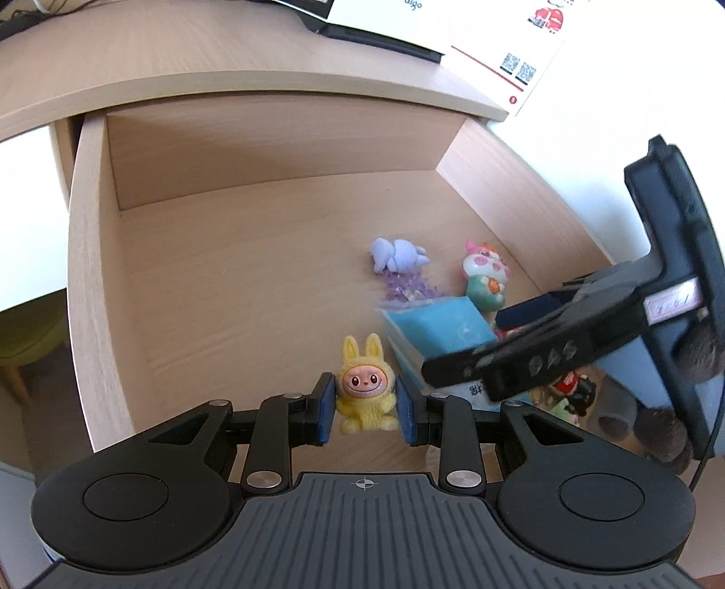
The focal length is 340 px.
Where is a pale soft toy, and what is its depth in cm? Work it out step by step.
Pixel: (398, 256)
Opposite edges: (399, 239), (400, 273)
Size in the image = sqrt((400 - 399)**2 + (273 - 239)**2) = 34 px
True size ~ 2.9 cm
Distance = focal length * true size / size in the image = 340 * 2.9 / 34 = 29.0 cm
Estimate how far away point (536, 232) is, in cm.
36.8
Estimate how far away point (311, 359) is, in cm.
23.0
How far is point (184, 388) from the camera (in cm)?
18.6
